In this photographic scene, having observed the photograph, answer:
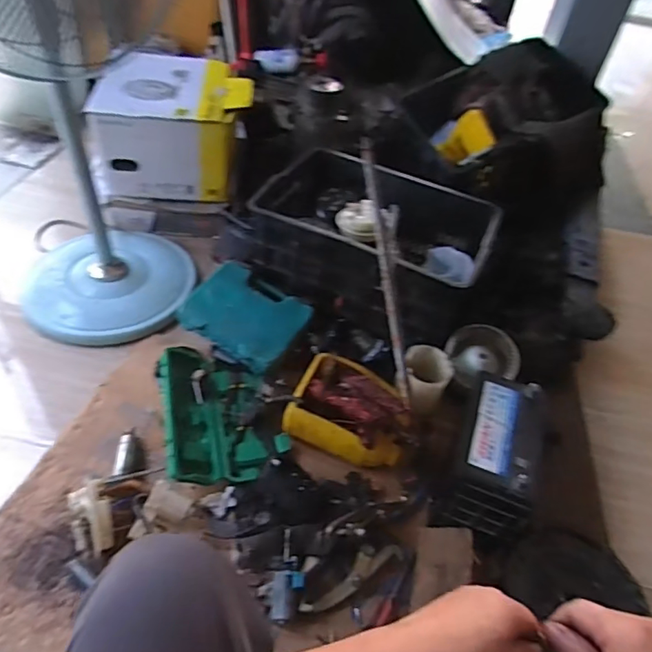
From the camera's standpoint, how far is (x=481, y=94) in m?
1.49

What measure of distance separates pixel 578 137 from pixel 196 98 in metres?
1.02

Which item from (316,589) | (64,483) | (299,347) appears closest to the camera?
(316,589)

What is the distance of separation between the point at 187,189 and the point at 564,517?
1.14m

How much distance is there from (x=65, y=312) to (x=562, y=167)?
1.34 metres

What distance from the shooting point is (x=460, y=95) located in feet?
4.94

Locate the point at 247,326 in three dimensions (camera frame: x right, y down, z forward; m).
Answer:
(-0.165, 0.001, 1.083)

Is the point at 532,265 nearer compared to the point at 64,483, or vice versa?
the point at 64,483

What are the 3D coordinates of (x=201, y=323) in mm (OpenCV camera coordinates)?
(-260, -5, 1074)

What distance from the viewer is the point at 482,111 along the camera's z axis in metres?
1.43

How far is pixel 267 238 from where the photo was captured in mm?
1139

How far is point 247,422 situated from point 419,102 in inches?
43.06

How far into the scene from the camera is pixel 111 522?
788mm

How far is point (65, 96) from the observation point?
0.93m

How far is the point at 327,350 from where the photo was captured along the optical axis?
1.08 m

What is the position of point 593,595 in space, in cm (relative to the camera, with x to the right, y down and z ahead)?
(44.1, 44.4, 84.7)

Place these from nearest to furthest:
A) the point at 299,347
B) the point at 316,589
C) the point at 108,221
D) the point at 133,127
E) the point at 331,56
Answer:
the point at 316,589 < the point at 299,347 < the point at 133,127 < the point at 108,221 < the point at 331,56

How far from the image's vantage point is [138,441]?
0.95 meters

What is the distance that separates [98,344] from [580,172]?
1.34 meters

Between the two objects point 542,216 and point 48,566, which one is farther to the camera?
point 542,216

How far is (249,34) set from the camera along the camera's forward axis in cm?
159.6

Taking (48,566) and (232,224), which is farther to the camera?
(232,224)

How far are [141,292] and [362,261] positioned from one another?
54.3 centimetres
